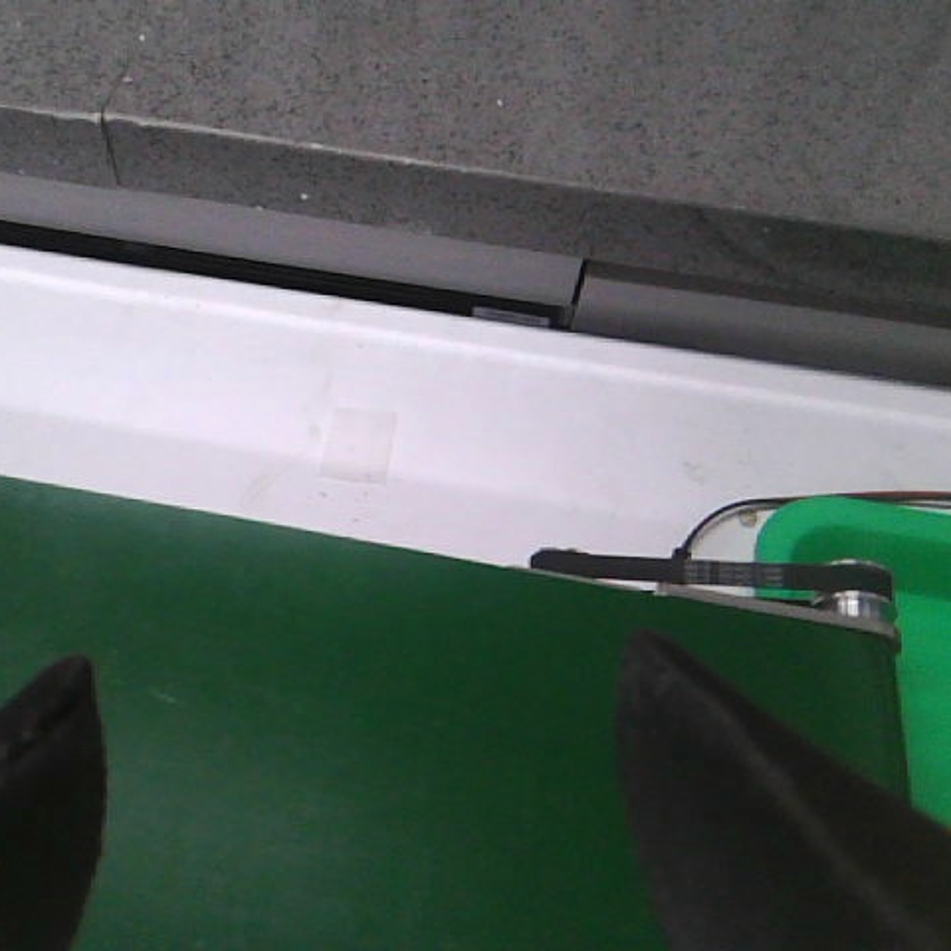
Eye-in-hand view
Identify whether the green tray @ column 934, row 549 is left or right of the gripper in the image. right
The green tray @ column 934, row 549: how far in front of the fingers, along the direction the hand points? Use centimeters. No need to be exact. Write numbers in words. twenty-five centimetres
